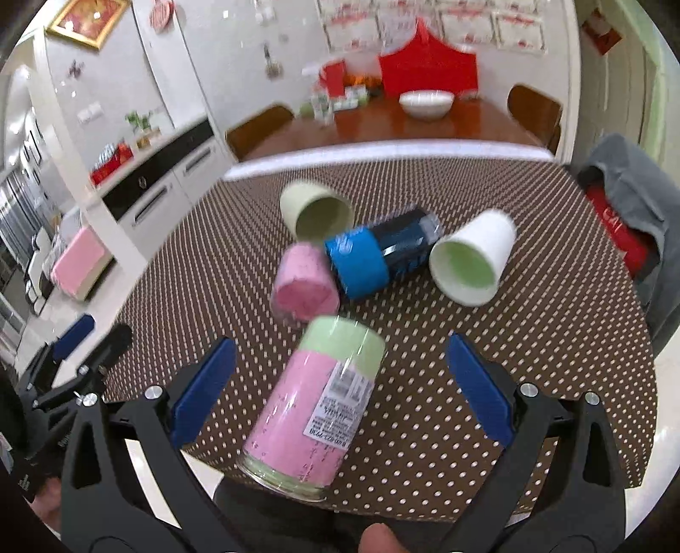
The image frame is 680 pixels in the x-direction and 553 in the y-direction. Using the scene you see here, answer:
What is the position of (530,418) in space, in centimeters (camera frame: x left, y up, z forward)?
(-5.5, -4.4, 5.2)

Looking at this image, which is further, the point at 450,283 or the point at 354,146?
the point at 354,146

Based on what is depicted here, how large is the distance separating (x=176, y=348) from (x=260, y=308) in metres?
0.13

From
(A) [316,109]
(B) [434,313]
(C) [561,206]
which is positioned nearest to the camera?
(B) [434,313]

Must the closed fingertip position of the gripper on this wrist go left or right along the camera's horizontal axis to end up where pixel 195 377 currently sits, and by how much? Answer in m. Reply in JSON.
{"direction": "left", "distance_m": 0.053}

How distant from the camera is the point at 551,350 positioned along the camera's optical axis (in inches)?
7.03

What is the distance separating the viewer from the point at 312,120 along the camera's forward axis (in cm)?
87.1

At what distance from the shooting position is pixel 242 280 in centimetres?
33.8

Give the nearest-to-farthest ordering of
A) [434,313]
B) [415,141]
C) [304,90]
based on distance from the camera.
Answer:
[434,313] → [415,141] → [304,90]

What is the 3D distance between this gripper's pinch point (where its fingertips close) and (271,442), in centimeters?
8.5

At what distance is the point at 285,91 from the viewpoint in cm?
114.4

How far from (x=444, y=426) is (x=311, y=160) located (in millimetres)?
562

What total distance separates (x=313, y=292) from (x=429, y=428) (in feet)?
0.53

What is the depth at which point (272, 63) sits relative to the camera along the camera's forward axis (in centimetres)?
102.6

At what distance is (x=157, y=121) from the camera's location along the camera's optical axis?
118.0 centimetres

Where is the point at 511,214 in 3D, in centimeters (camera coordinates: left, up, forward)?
(-24.7, 7.5, 31.7)

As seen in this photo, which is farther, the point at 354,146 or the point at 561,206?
the point at 354,146

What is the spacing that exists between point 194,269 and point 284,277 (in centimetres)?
22.1

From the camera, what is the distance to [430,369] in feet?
0.68

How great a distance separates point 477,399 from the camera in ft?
0.26

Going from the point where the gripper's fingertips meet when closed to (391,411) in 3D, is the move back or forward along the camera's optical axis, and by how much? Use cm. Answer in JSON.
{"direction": "forward", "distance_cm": 6.0}

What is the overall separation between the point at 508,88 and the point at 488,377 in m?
1.42

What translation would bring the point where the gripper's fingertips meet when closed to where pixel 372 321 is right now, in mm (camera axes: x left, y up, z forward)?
(-30, -18, 129)

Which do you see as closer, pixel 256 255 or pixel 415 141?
pixel 256 255

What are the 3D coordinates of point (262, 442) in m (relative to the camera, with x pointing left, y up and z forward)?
(0.049, -0.110, 0.133)

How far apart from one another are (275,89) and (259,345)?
137.7 centimetres

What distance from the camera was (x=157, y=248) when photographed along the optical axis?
106.8cm
